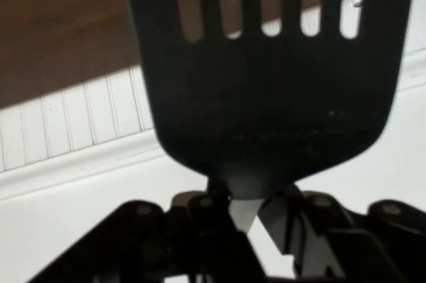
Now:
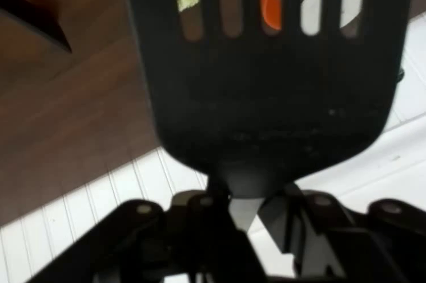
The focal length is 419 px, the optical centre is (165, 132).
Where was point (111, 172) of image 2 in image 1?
[109, 74]
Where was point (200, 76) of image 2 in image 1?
moved
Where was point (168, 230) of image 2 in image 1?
on the gripper
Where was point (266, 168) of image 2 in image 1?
on the gripper
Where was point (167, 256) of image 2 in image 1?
on the gripper
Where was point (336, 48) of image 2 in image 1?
on the gripper
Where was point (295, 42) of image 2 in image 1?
on the gripper
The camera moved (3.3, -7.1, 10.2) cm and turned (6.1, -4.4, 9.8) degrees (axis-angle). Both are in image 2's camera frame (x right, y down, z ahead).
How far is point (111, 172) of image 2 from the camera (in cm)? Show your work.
Same point in image 1: (109, 74)
Lens distortion: small
Without the rotation = (109, 74) rotated by (-6.1, 4.4, -9.8) degrees = (137, 127)
Shift in y = 127 - 172 = -45 px
Pixels from centre = 127 - 132 = -5 px
Depth = (focal length * move down - pixels from centre * move ahead) / shift = (419 * (-7.1) - (-5) * 10.2) / (-45) = (-2974.9 - (-51)) / (-45) = -2923.9 / (-45) = 65.0 cm
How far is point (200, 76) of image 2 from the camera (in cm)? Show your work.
Same point in image 1: it moved, so can't triangulate
Depth ≈ 10.2 cm
